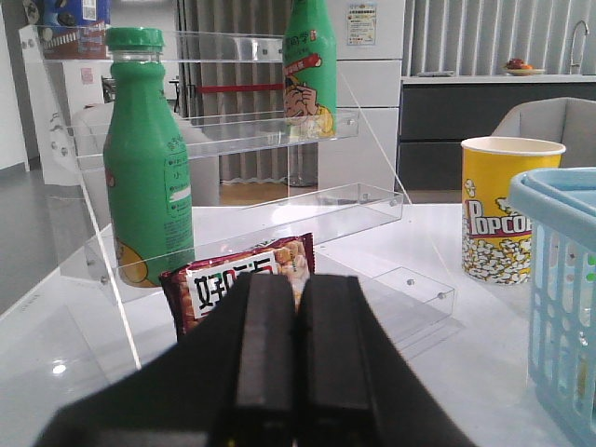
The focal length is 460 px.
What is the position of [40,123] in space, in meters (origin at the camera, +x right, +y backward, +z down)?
(-0.270, -0.482, -0.083)

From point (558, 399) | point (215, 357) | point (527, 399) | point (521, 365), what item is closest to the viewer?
point (215, 357)

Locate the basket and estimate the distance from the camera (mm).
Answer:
(563, 280), 336 mm

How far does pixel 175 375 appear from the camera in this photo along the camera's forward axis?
6.9 centimetres

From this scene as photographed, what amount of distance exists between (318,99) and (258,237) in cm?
20.0

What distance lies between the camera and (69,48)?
0.443 meters

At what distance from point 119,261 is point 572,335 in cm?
35.5

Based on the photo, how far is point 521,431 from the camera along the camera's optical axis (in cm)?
36.1

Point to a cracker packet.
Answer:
(213,285)

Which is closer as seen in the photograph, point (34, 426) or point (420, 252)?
point (34, 426)

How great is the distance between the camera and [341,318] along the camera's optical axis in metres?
0.090

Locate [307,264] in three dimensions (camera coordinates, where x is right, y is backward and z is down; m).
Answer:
(0.008, -0.418, 0.057)

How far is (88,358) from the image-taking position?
46.3 cm

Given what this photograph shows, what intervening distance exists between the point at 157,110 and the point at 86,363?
0.269 meters

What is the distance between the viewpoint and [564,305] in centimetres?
33.9

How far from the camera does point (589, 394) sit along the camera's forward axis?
1.049 ft

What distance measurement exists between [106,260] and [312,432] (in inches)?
12.65

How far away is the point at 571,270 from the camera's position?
1.075 feet

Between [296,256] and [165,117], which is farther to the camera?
[296,256]

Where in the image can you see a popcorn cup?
[507,209]
